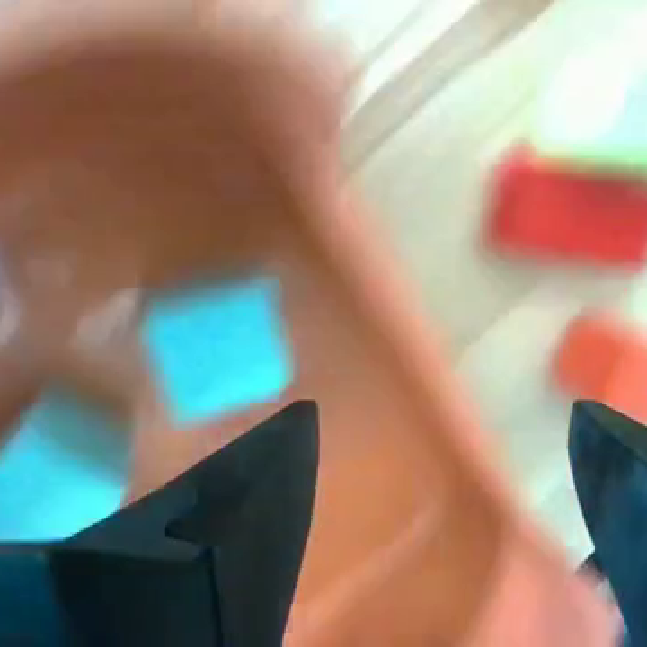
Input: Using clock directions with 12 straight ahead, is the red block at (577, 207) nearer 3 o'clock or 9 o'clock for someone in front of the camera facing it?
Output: 9 o'clock
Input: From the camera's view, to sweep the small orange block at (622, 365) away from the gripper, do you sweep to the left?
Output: no
